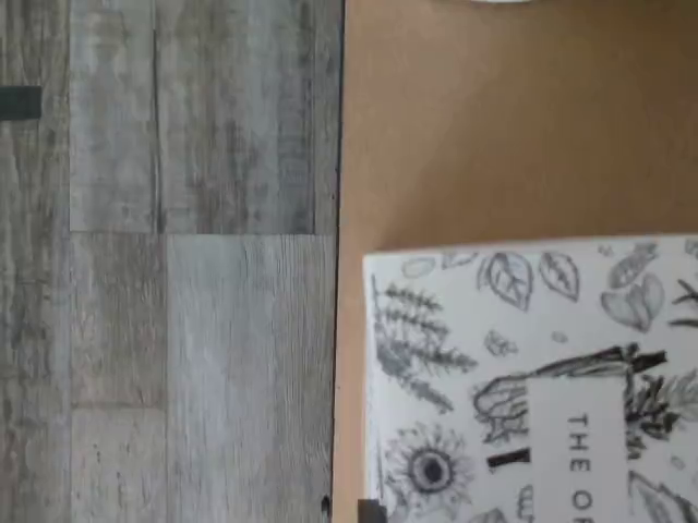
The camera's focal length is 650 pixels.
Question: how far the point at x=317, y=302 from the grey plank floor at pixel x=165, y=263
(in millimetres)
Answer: 87 millimeters.

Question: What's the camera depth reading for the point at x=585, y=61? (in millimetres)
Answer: 284 millimeters.

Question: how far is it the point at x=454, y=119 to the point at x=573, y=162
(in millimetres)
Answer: 55 millimeters.

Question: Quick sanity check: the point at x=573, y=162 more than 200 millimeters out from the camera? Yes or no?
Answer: Yes.

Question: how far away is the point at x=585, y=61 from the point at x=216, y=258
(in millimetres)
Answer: 210 millimeters.

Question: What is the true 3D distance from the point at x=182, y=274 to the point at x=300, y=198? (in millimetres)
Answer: 77 millimeters.

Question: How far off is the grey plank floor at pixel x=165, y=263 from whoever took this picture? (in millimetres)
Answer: 365 millimeters.

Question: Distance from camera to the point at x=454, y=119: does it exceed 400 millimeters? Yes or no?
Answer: No.

